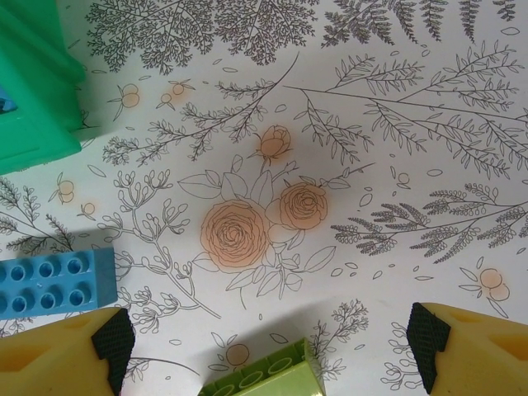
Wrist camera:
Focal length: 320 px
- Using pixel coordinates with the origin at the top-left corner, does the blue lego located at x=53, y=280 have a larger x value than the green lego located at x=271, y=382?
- no
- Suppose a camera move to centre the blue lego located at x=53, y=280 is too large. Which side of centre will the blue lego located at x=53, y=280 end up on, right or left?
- right
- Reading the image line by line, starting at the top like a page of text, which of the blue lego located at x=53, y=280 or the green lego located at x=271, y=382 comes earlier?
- the blue lego
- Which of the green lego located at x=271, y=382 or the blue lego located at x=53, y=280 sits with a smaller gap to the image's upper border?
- the blue lego
